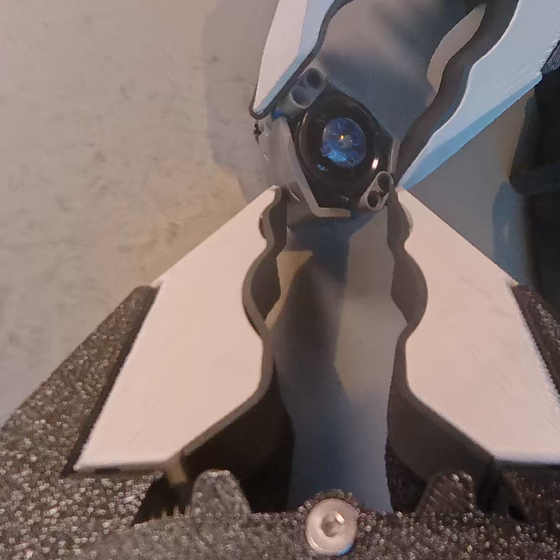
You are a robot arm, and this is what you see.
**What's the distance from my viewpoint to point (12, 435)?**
approximately 3.0 inches

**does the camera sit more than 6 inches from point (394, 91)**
yes

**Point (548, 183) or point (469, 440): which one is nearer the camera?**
point (469, 440)

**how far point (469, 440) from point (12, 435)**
approximately 2.7 inches

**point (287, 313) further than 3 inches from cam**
yes

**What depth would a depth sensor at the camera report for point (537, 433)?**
approximately 2.5 inches

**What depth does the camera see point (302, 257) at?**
approximately 6.5 inches

